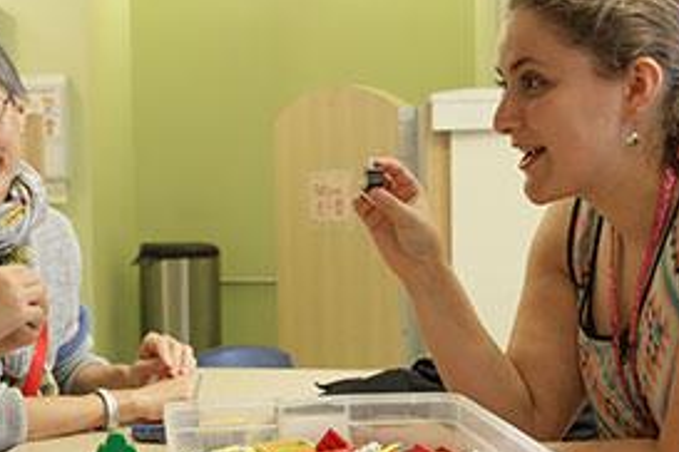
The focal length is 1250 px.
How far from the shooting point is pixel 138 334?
5569mm

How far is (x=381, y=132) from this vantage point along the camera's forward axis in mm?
4068

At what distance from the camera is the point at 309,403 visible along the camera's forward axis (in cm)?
141

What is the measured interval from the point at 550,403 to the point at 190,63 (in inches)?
162

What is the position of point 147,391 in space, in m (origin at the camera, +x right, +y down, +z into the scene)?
(-0.30, 0.26, 1.91)

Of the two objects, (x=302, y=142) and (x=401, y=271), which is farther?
(x=302, y=142)

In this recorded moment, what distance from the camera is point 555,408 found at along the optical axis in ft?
5.91

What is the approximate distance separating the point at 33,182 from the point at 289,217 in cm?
242

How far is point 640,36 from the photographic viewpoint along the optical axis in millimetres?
1539

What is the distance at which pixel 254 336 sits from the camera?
5.76 metres

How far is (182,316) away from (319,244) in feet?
3.51

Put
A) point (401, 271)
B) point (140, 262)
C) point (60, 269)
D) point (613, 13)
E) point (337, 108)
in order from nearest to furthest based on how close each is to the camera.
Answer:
point (613, 13) → point (401, 271) → point (60, 269) → point (337, 108) → point (140, 262)

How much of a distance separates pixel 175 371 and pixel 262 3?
381cm

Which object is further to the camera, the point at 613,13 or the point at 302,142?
the point at 302,142

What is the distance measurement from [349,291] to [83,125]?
3.73 feet

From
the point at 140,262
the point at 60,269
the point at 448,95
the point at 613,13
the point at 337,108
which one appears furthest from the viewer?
the point at 140,262

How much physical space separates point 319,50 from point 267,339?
134 centimetres

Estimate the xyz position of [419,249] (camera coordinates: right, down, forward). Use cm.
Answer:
(11, 3, 181)

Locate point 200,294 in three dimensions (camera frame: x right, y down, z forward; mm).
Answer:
(-591, 290, 5264)

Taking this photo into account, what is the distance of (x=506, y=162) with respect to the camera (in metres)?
3.36

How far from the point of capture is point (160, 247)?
5260mm

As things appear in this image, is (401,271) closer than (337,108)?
Yes

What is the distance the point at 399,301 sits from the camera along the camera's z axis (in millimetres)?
4151
